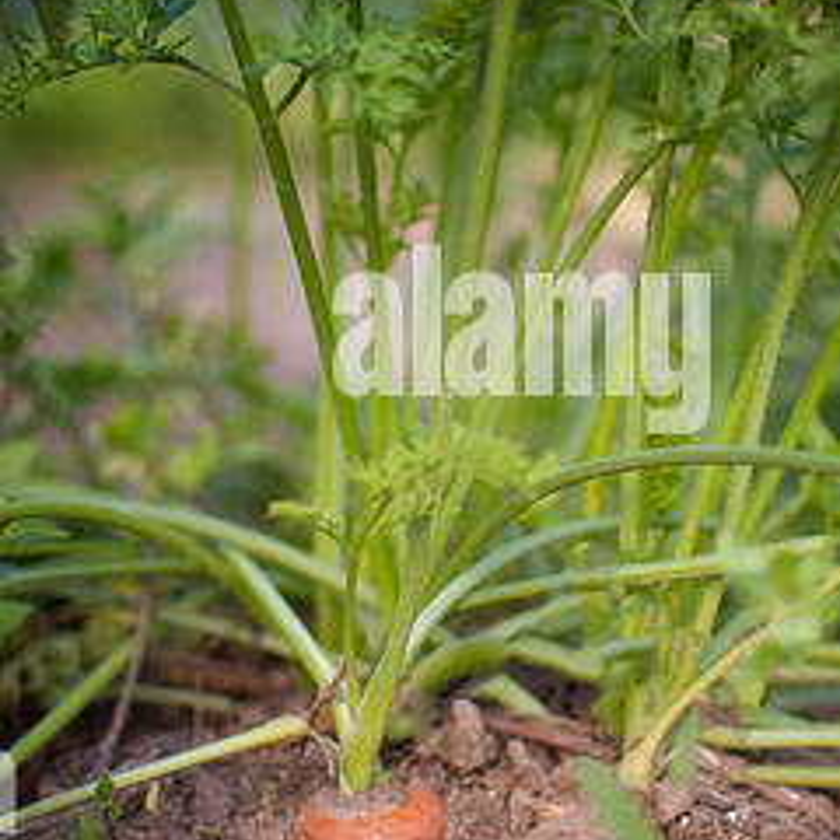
What distance is there between the carrot seen at (x=372, y=831) and the thick green stalk seen at (x=264, y=131) in cm? Just the number.
16.1
Please tell me the depth of the thick green stalk seen at (x=264, y=131) as seen from the camera. I need it in cm. Just the number.
36.5
Checking: how far is the carrot from my camera right now in cm? Just the number.
38.1
